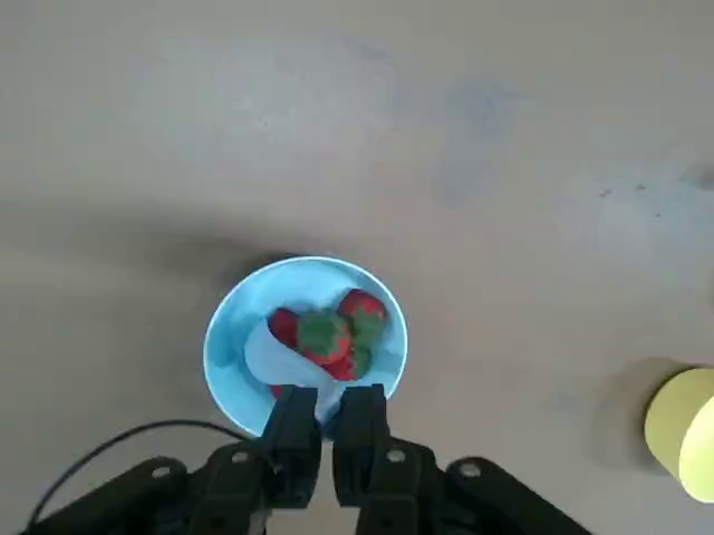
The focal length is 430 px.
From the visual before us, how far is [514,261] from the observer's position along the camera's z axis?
327 mm

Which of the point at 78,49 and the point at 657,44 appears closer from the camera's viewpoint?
the point at 78,49

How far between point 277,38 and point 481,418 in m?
0.32

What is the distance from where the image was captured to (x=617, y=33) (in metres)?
0.30

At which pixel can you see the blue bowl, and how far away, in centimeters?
(229, 334), 26.5 centimeters

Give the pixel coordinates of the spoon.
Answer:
(278, 354)

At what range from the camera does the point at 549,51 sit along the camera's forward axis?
29.5cm

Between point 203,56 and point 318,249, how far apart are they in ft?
0.43

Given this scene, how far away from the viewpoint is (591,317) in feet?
1.17

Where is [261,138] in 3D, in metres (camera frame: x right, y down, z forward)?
(-0.060, -0.082, 0.263)

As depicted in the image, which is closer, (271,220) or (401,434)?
(271,220)

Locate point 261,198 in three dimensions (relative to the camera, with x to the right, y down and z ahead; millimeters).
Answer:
(-62, -46, 271)

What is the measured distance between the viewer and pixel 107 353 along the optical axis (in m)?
0.27

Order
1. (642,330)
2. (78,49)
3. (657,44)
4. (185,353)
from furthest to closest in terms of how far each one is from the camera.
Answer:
(642,330), (657,44), (185,353), (78,49)

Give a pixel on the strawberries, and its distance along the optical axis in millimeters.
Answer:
(334,332), 259 millimeters

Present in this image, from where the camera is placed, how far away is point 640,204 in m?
0.34

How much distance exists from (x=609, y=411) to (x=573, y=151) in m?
0.24

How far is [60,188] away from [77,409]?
13.9 cm

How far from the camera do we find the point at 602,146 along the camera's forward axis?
32.3 centimetres

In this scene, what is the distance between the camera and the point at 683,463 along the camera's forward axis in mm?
356
